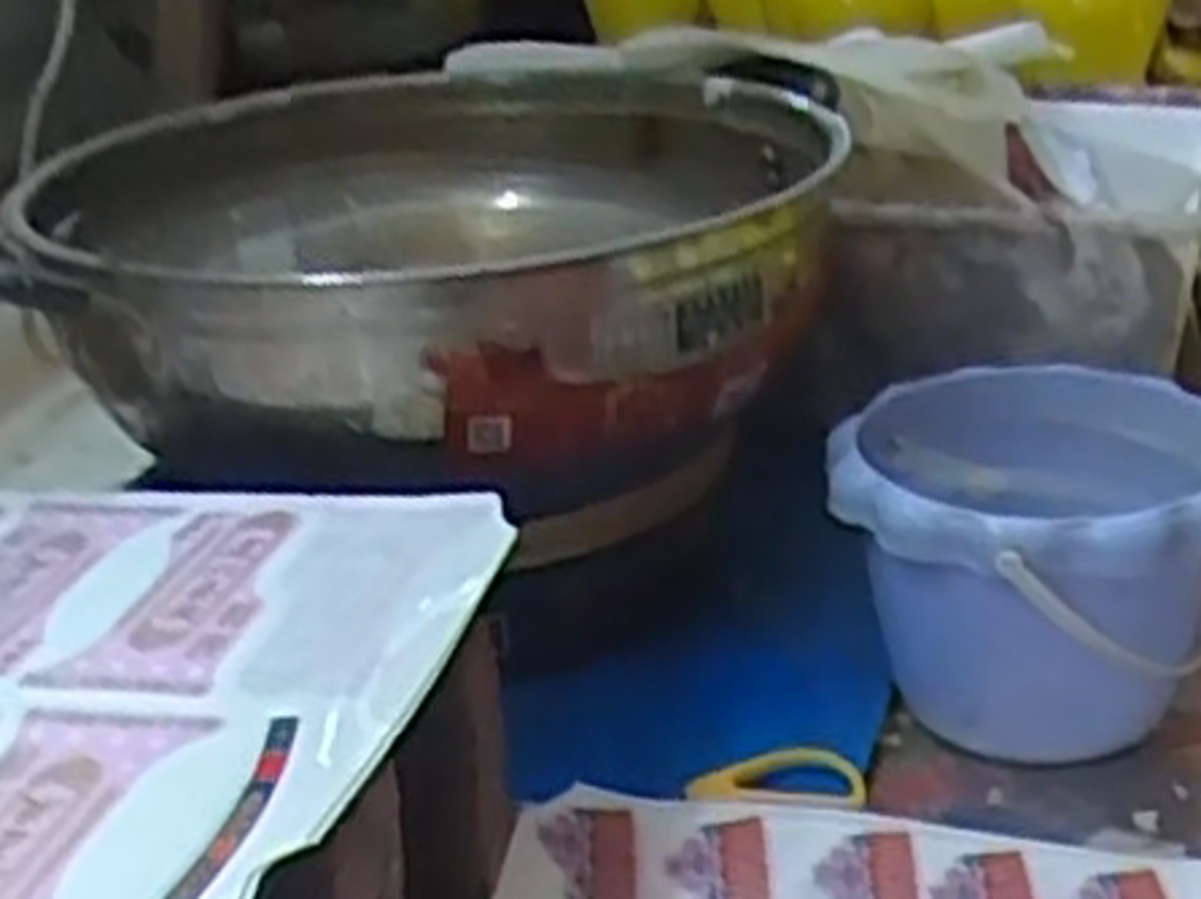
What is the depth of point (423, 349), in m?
0.706
